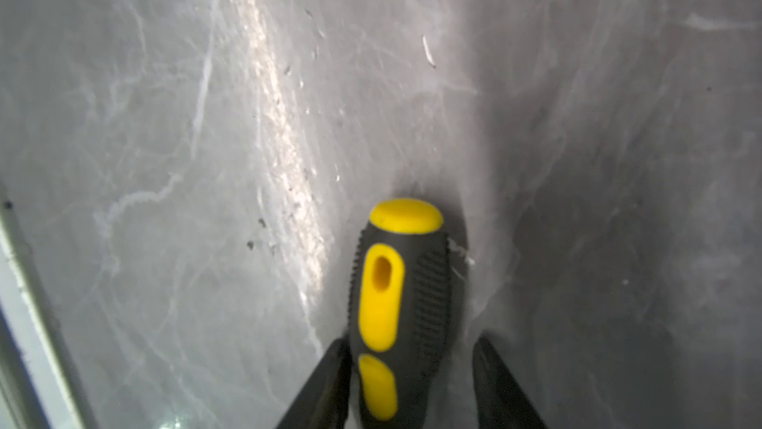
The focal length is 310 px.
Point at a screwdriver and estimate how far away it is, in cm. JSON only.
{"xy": [401, 287], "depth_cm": 6.9}
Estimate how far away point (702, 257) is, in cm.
9.3
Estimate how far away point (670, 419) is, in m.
0.100
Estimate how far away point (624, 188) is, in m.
0.090
